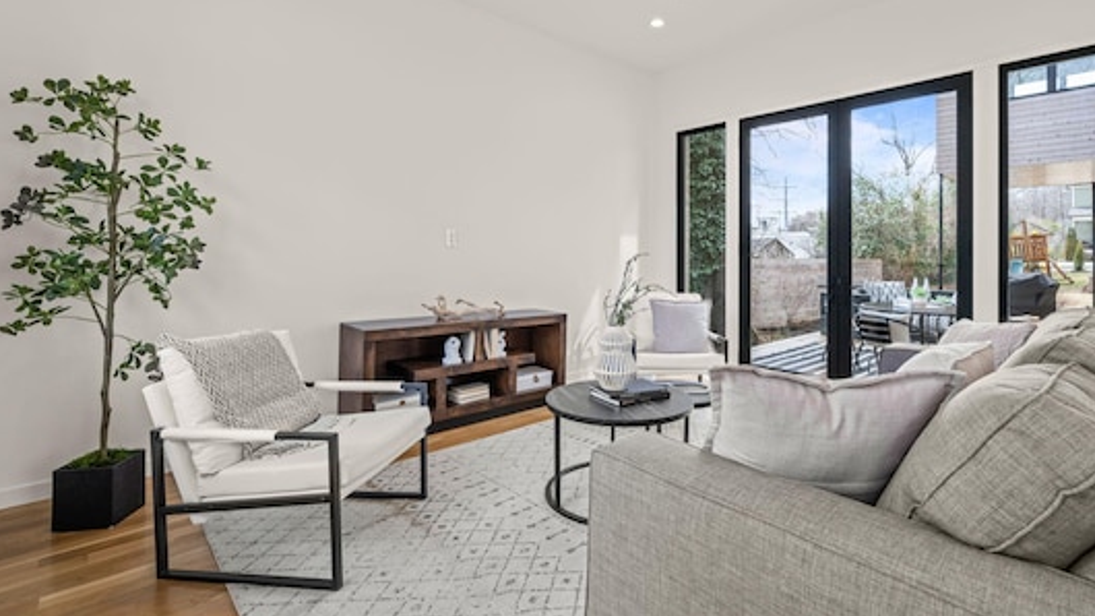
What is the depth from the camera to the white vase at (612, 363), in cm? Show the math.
Edges: (615, 325), (615, 393)
Real span across the view ~ 29.5 cm
Span in the image = 393 - 325 = 68 px
Focal length ~ 560 px
Depth = focal length * real span / span in the image = 560 * 29.5 / 68 = 242.9 cm
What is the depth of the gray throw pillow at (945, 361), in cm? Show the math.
Edges: (896, 370), (995, 366)
Real span across the view ~ 25.6 cm
Span in the image = sqrt((995 - 896)**2 + (370 - 366)**2) = 99 px
Depth = focal length * real span / span in the image = 560 * 25.6 / 99 = 144.8 cm
